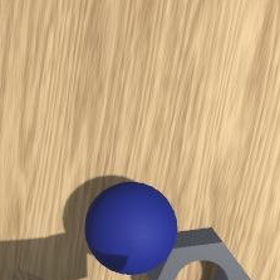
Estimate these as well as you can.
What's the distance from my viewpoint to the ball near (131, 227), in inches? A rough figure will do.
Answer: Around 7 inches.
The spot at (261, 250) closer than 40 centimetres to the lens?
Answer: Yes
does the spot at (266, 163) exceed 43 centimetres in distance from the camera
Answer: No
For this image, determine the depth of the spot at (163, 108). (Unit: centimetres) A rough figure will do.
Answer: Looks like 21 centimetres.
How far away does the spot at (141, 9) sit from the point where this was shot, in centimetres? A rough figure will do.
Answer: Maybe 21 centimetres.
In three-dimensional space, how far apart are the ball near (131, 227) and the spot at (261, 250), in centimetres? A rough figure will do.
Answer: Roughly 8 centimetres in a straight line.
